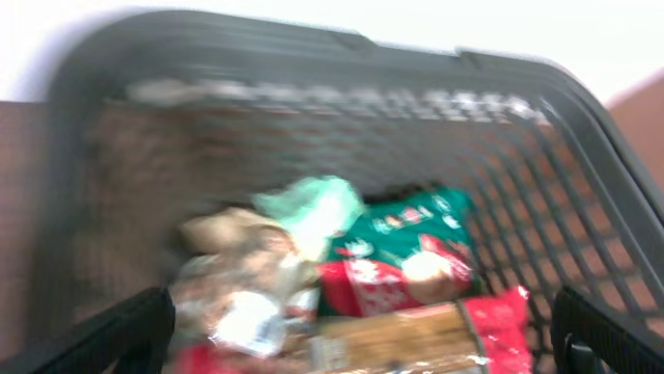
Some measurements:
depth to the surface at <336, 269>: 38.0 cm
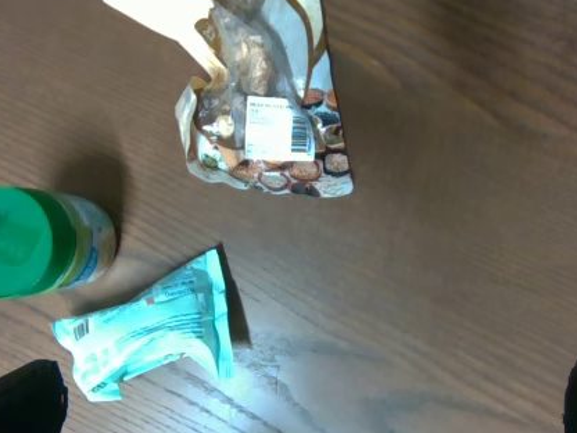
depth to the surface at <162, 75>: 33.8 cm
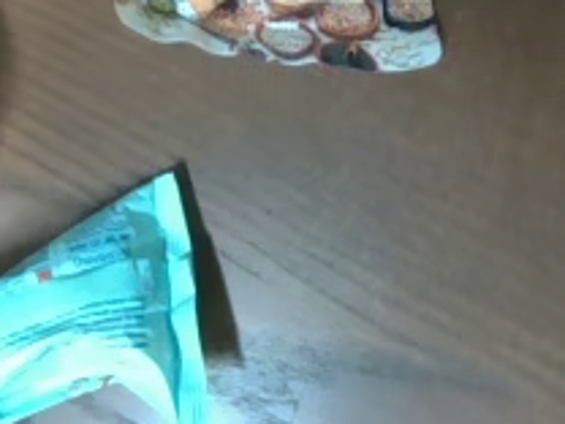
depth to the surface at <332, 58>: 30.0 cm
